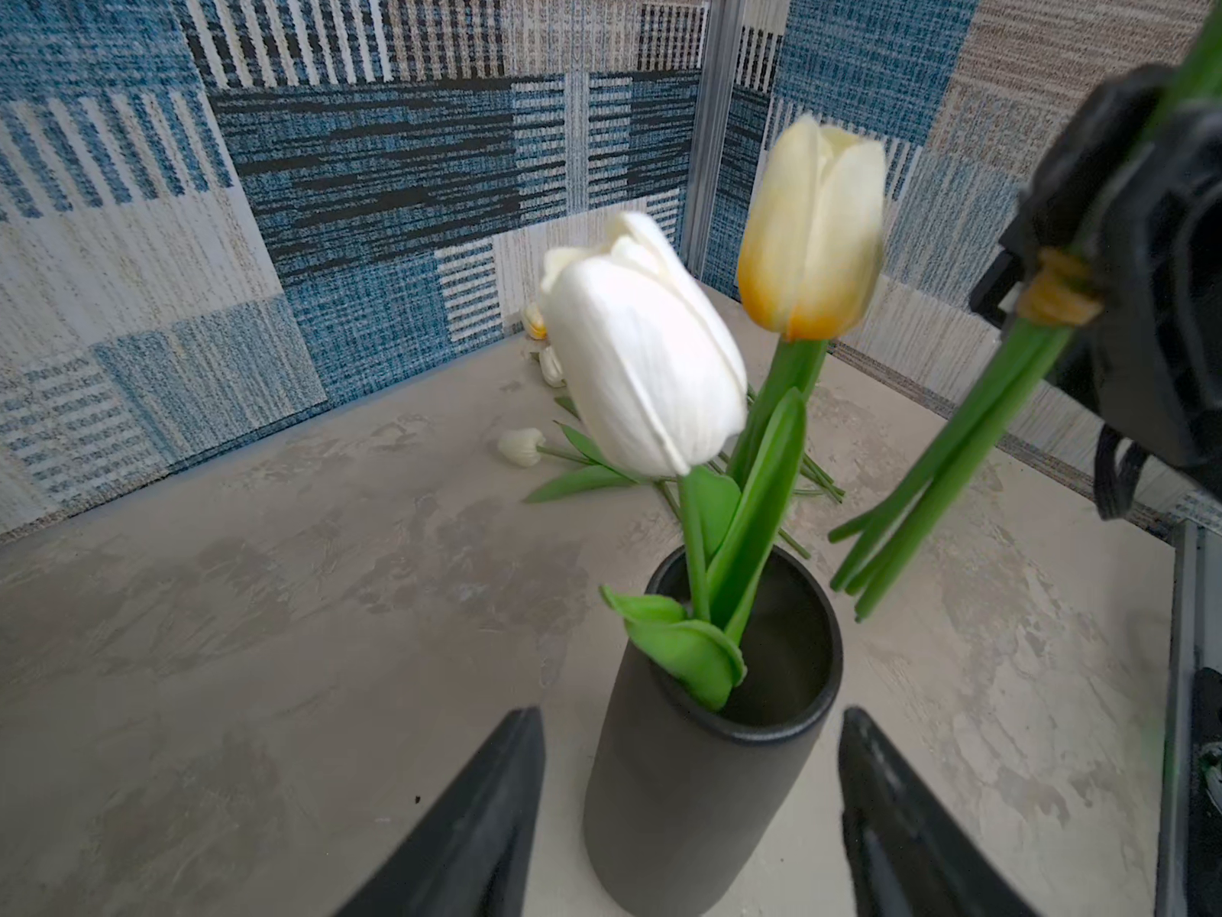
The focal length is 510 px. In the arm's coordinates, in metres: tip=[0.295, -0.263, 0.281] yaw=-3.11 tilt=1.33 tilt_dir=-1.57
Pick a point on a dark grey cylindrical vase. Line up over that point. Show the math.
Dark grey cylindrical vase: at (696, 772)
Where the gripper would land: below the picture
Offset right in the picture ≈ 0.015 m
Offset up in the picture ≈ 0.023 m
Picture right, in the arm's axes = (cos(yaw), sin(yaw)) = (cos(-3.11), sin(-3.11)) = (-1.000, -0.032)
Picture up, in the arm's axes = (-sin(yaw), cos(yaw)) = (0.032, -1.000)
Move = offset right × picture right + offset up × picture up = 0.015 × (-1.000, -0.032) + 0.023 × (0.032, -1.000) = (-0.014, -0.023) m
New position = tip + move = (0.295, -0.263) + (-0.014, -0.023) = (0.281, -0.286) m
Distance to move = √((-0.014)² + (-0.023)²) = 0.027 m
Lined up before the move (within 0.02 m)? 0.027 ≥ 0.02, so no
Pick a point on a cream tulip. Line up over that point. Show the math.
Cream tulip: at (813, 227)
Where the gripper would land: below the picture
Offset right in the picture ≈ 0.022 m
Offset up in the picture ≈ 0.077 m
Picture right, in the arm's axes = (cos(yaw), sin(yaw)) = (cos(-3.11), sin(-3.11)) = (-1.000, -0.032)
Picture up, in the arm's axes = (-sin(yaw), cos(yaw)) = (0.032, -1.000)
Move = offset right × picture right + offset up × picture up = 0.022 × (-1.000, -0.032) + 0.077 × (0.032, -1.000) = (-0.020, -0.078) m
New position = tip + move = (0.295, -0.263) + (-0.020, -0.078) = (0.275, -0.341) m
Distance to move = √((-0.020)² + (-0.078)²) = 0.081 m
Lined up before the move (within 0.02 m)? 0.081 ≥ 0.02, so no
